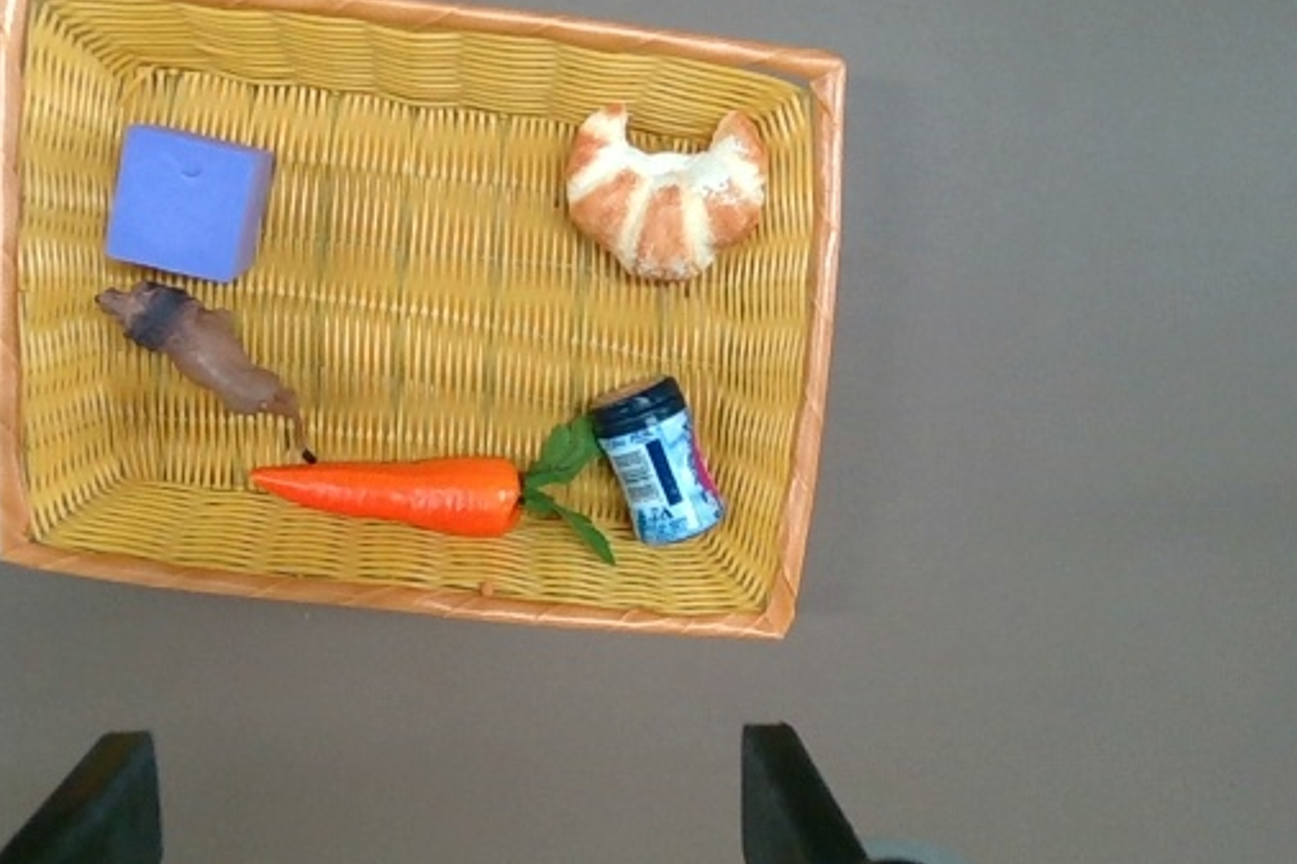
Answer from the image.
Q1. Would you say the orange woven tray or the purple block is farther from the camera? Answer in a sentence.
A1. Of the orange woven tray and the purple block, the more remote from the camera is the orange woven tray.

Q2. How long is the small dark can at its longest point? In inches, please. Answer in a sentence.
A2. At full length, the small dark can measures close to 3.2 inches.

Q3. Teleop here, how wide is the small dark can so I can set the jaws? In inches, please. Tell me briefly.
A3. For the small dark can, the width is 1.7 inches.

Q4. Distance from the orange woven tray seen at (424, 293) to the small dark can seen at (642, 421)? In inches, please. Answer in a sentence.
A4. The distance of the small dark can seen at (642, 421) from the orange woven tray seen at (424, 293) is about 5.3 inches.

